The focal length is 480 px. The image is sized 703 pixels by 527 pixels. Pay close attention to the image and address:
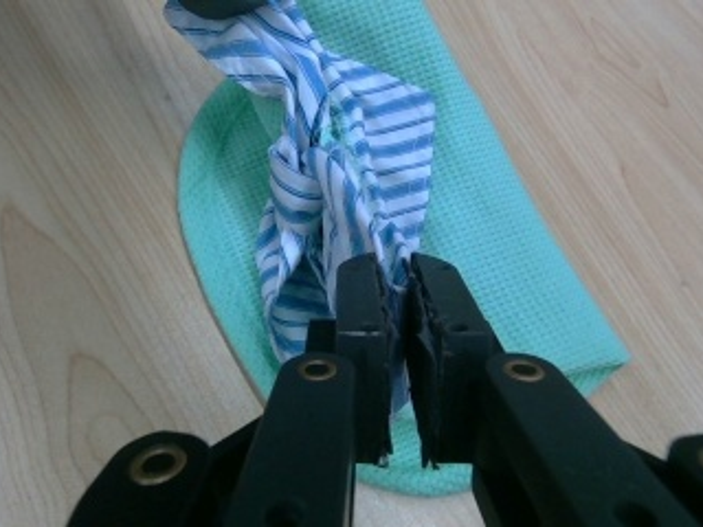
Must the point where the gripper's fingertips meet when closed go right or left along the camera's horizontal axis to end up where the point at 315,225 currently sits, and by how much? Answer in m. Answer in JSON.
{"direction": "left", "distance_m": 0.018}

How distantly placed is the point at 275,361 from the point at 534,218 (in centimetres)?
10.7

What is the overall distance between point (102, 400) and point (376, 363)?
0.105 meters

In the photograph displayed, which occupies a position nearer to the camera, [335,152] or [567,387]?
[567,387]

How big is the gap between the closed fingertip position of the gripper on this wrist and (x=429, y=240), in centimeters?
5.9

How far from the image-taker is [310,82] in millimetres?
110

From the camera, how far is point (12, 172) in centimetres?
16.1

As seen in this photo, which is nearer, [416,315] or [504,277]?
[416,315]

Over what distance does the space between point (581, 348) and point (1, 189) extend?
200mm

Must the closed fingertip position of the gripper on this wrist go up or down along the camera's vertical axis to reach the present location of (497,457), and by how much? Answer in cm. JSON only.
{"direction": "down", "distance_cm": 2.0}

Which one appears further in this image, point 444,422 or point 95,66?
point 95,66

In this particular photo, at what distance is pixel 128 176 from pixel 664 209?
0.221 metres

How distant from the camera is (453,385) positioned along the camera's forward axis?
76mm

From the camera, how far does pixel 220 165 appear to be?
0.174 m

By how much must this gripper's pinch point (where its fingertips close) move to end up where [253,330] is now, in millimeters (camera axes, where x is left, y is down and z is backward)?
(41, 13, -41)

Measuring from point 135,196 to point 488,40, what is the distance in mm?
175

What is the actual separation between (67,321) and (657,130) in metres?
0.260

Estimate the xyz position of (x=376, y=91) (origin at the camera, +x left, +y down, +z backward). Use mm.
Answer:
(-9, -62, -170)

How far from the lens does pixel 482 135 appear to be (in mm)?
178

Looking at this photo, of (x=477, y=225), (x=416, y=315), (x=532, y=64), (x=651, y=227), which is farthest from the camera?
(x=532, y=64)

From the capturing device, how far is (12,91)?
0.172m

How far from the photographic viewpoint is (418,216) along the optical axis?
164 mm

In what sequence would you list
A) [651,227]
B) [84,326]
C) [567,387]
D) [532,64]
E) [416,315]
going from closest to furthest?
[567,387], [416,315], [84,326], [651,227], [532,64]

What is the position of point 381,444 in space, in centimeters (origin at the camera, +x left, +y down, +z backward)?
(-0.5, 2.9, -7.6)

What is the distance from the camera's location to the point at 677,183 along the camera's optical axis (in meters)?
0.216

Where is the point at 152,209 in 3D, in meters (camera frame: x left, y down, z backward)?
(0.069, -0.019, -0.165)

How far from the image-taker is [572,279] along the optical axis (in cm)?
17.0
